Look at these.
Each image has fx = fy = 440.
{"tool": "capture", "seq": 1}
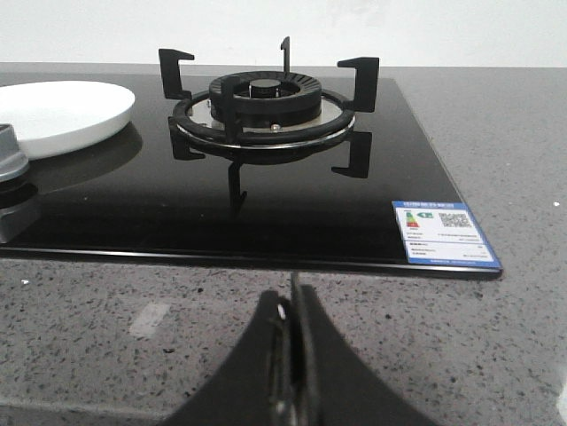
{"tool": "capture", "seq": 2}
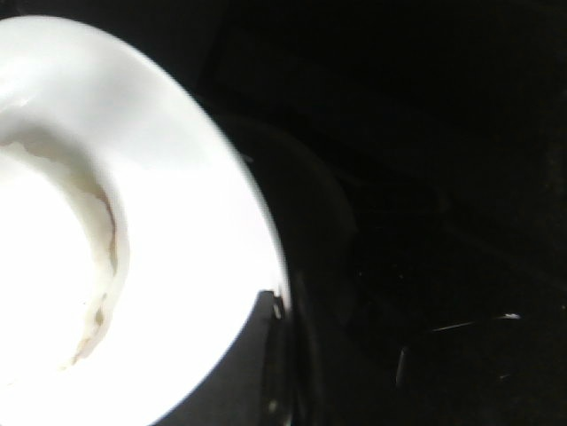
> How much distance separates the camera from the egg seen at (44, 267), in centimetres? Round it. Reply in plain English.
In this image, the depth of the egg seen at (44, 267) is roughly 13 cm.
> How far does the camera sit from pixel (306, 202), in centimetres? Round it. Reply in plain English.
The estimated depth of pixel (306, 202) from the camera is 18 cm.
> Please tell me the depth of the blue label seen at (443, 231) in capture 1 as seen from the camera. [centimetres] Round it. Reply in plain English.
The camera is separated from the blue label seen at (443, 231) in capture 1 by 25 cm.
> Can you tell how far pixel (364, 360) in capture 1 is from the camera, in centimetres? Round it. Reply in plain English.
Looking through the camera, pixel (364, 360) in capture 1 is about 18 cm away.
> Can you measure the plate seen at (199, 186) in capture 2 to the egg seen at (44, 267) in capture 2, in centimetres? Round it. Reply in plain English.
From the plate seen at (199, 186) in capture 2 to the egg seen at (44, 267) in capture 2 it is 5 cm.
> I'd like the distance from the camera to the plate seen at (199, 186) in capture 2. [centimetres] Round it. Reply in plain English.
Looking through the camera, the plate seen at (199, 186) in capture 2 is about 12 cm away.
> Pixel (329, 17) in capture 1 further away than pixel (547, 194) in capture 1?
Yes.
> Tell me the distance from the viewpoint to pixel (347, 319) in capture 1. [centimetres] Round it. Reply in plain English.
The camera sees pixel (347, 319) in capture 1 at a depth of 20 cm.
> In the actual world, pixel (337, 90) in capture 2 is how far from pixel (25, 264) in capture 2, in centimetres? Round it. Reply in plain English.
Pixel (25, 264) in capture 2 lies at a distance from pixel (337, 90) in capture 2 of about 13 cm.
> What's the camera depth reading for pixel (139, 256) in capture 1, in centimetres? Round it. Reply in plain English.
The photo places pixel (139, 256) in capture 1 at a depth of 24 cm.
